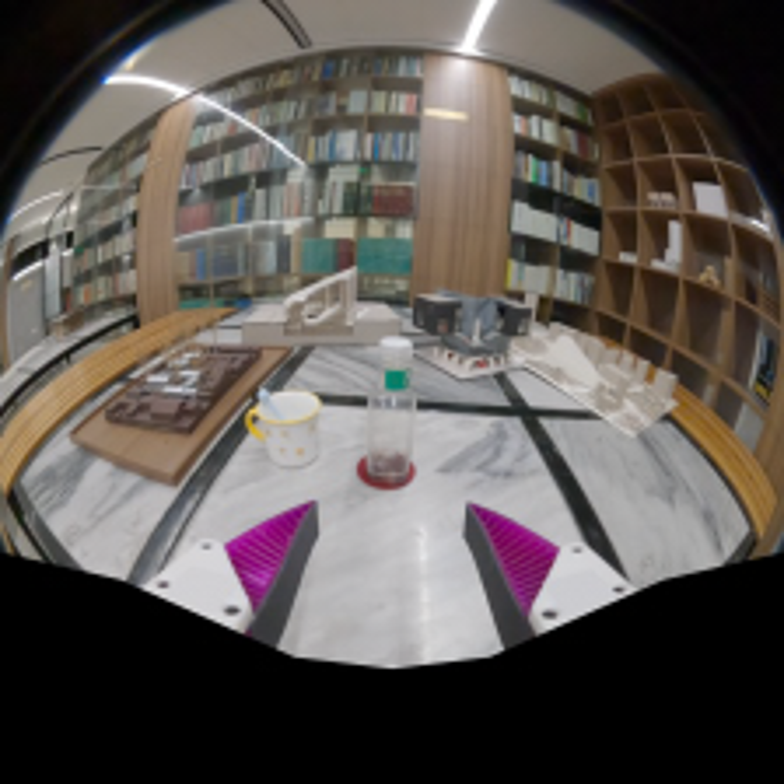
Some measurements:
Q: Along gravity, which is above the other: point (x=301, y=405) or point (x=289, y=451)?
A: point (x=301, y=405)
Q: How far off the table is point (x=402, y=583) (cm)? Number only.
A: 0.0
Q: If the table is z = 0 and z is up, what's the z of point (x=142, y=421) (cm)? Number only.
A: 3.3
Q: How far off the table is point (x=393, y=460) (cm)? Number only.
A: 5.5
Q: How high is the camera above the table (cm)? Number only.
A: 31.8
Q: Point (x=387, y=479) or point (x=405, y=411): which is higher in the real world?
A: point (x=405, y=411)
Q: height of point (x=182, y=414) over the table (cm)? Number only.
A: 3.9
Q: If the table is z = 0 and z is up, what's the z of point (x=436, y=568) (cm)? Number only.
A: 0.0
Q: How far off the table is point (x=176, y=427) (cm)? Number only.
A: 2.9
